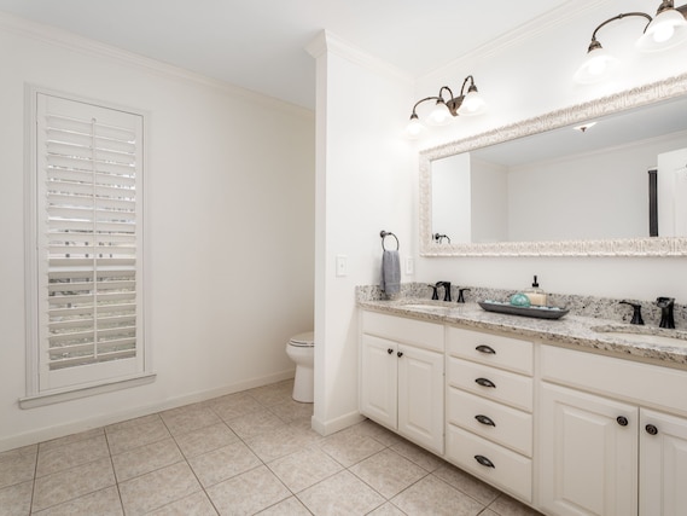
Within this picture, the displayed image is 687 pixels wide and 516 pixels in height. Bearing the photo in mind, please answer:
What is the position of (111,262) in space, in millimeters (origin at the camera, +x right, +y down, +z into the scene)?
(-1577, 32, 2437)

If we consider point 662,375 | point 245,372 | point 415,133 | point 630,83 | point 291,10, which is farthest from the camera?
point 245,372

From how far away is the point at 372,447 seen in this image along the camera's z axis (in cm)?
210

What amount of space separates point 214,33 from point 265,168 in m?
1.13

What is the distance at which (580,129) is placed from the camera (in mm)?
1840

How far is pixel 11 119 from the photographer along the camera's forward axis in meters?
2.16

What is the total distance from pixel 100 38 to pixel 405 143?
2.17 meters

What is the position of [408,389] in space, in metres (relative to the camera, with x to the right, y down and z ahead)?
(0.39, 0.78, 2.03)

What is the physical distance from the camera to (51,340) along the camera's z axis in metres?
2.24

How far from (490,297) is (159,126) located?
2691 millimetres

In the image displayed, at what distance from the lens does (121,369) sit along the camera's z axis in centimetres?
248

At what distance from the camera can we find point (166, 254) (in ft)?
8.78

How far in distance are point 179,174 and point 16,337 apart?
1.44 m

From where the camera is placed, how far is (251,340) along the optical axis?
3115 mm

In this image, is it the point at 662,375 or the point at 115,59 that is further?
the point at 115,59

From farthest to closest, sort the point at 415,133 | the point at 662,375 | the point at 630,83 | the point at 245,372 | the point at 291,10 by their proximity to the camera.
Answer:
the point at 245,372, the point at 415,133, the point at 291,10, the point at 630,83, the point at 662,375

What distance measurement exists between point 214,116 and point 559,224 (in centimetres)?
269

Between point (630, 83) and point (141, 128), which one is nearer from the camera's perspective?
point (630, 83)

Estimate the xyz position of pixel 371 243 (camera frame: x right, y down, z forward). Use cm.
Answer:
(21, -11, 248)

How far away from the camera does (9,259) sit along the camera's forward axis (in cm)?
215

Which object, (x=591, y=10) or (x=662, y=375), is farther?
(x=591, y=10)

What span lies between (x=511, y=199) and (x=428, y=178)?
678mm

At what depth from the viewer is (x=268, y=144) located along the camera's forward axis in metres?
3.20
